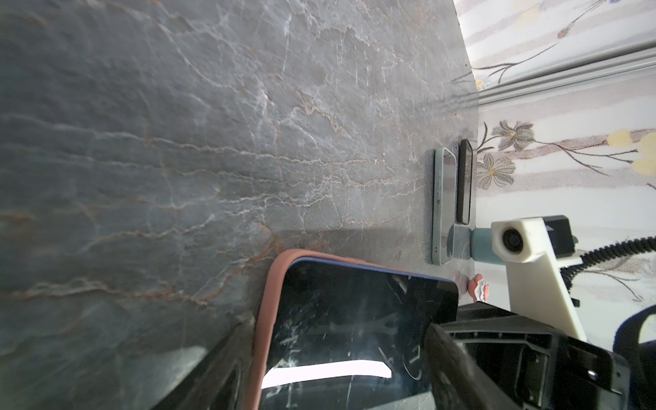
(1) What's the depth of the salmon-pink silicone phone case at pixel <262, 319> in this frame? Measure in metres.
Solution: 0.098 m
(2) In terms of distance from the camera, does the pale-green cased phone at pixel <443, 206> exceed the point at <589, 242>?
Solution: no
(3) How far does the camera sit from the point at <572, 352>? Measure in metres.
Solution: 0.149 m
(4) The point at <440, 310> — depth? Measure in metres.
Solution: 0.166 m
(5) How far does the point at <429, 311> lie from the point of view of this shot? Measure in metres.
Solution: 0.159 m
(6) Would the point at <138, 177> be farther from the viewpoint than the point at <369, 127>?
Solution: no
